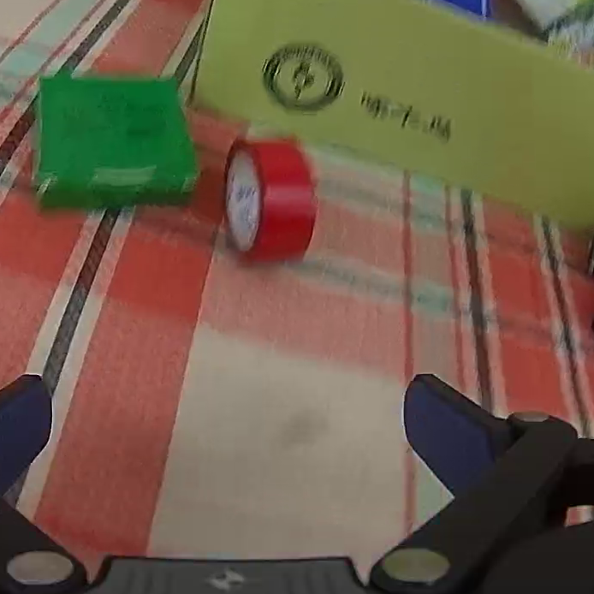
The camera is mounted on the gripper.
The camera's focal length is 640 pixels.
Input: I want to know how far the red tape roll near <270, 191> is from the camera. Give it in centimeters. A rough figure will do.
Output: approx. 21 centimeters
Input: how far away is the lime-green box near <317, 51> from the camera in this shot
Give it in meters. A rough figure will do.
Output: approx. 0.26 meters
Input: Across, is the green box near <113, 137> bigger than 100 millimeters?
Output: no
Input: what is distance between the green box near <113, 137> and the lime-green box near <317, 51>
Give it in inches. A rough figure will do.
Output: approx. 4 inches
